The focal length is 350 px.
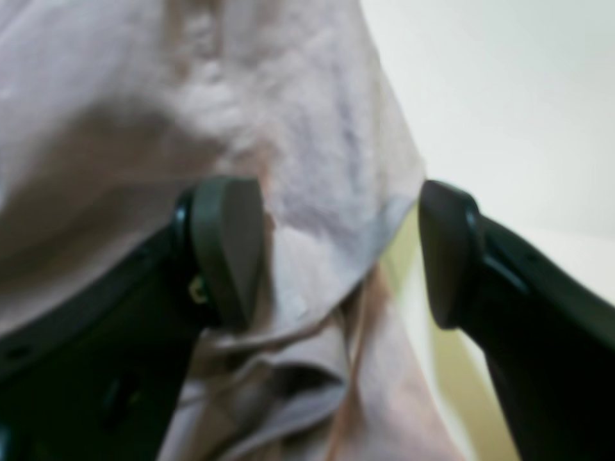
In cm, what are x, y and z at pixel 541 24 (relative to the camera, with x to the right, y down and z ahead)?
(10.5, -9.3, 14.8)

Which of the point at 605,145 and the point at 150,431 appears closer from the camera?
the point at 150,431

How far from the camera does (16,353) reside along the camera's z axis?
2.20 inches

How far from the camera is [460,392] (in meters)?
0.122

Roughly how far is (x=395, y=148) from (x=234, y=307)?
0.071m

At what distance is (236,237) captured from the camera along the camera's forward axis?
0.295 ft

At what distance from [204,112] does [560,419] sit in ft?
0.391

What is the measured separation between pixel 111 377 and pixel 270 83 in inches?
3.68

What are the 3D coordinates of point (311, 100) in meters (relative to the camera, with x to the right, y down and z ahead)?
(0.002, -0.042, 0.114)

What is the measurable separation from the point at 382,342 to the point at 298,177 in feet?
0.191

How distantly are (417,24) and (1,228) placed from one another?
0.535 ft

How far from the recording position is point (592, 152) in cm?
13.9

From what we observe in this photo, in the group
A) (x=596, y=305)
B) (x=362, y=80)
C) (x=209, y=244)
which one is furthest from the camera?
(x=362, y=80)

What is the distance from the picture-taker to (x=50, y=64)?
0.108m

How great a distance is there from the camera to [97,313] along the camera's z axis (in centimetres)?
6.4

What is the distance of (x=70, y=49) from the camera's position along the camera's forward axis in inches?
4.28

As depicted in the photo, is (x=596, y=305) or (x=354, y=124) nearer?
(x=596, y=305)

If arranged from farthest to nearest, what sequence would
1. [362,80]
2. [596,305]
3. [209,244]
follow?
[362,80]
[209,244]
[596,305]

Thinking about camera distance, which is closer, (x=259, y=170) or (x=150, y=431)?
(x=150, y=431)

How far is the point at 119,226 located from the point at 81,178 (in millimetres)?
17

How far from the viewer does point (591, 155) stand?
0.139m

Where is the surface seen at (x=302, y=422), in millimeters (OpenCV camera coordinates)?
(-1, 56, 102)

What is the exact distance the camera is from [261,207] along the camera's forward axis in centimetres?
10.8
